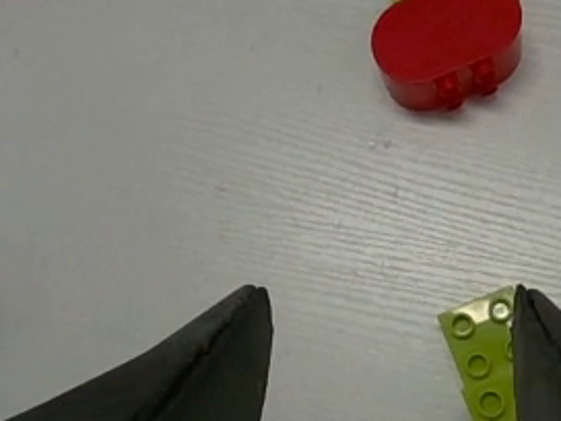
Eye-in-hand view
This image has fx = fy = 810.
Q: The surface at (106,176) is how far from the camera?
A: 15.1 inches
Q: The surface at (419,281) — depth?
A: 13.0 inches
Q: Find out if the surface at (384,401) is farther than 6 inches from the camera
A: yes
